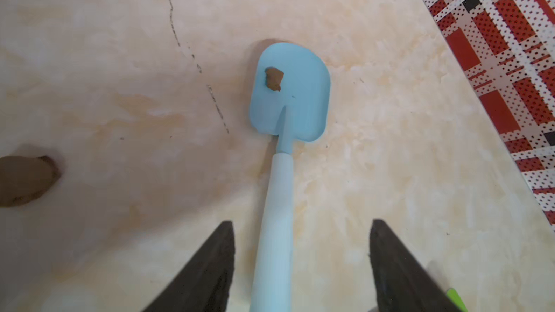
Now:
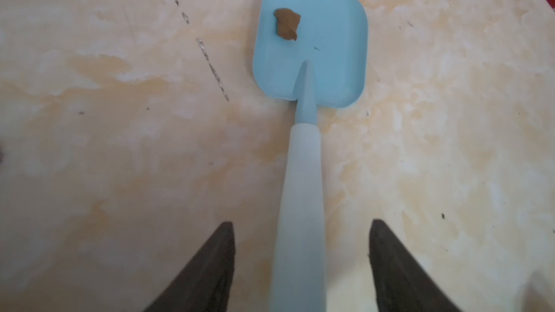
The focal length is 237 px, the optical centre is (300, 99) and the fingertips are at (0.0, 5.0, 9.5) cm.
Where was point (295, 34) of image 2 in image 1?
[279, 86]
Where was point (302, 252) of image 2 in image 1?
[278, 240]
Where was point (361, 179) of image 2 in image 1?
[319, 193]
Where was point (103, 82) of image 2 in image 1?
[138, 115]
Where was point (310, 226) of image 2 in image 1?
[284, 224]
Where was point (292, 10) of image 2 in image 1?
[277, 69]
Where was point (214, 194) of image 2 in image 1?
[216, 201]
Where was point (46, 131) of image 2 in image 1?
[96, 151]
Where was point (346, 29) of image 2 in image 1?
[315, 83]
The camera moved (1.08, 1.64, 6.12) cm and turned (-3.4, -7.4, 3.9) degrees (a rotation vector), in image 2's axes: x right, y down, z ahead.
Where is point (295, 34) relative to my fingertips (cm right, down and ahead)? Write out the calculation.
Match in image 1: (279, 86)
Lens distortion: small
Without the rotation = (279, 86) rotated by (3.4, 7.4, -3.9) degrees = (308, 72)
Disparity in y = 72 - 34 = 38 px
Pixels from centre = 72 - 99 = -27 px
Depth = (focal length * move down - pixels from centre * move ahead) / disparity = (237 * 1.64 - (-27) * 6.12) / 38 = (388.68 - (-165.24)) / 38 = 553.92 / 38 = 14.6 cm
Right of the camera ≈ -0.3 cm
Down from the camera ≈ -3.8 cm
Offset = (right, down, depth) - fingertips = (-0.3, -3.8, 14.6) - (0.0, 5.0, 9.5) = (-0.3, -8.8, 5.1) cm
If I closed now, would that point be between the fingertips? no
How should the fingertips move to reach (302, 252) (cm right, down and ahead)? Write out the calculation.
Match in image 1: (278, 240)
Lens distortion: small, but non-square pixels can throw off triangulation
Depth ≈ 10.1 cm
Right of the camera ≈ 0.1 cm
Down from the camera ≈ 6.1 cm
Offset = (right, down, depth) - fingertips = (0.1, 6.1, 10.1) - (0.0, 5.0, 9.5) = (0.1, 1.1, 0.6) cm
If I closed now, would that point be between the fingertips? maybe
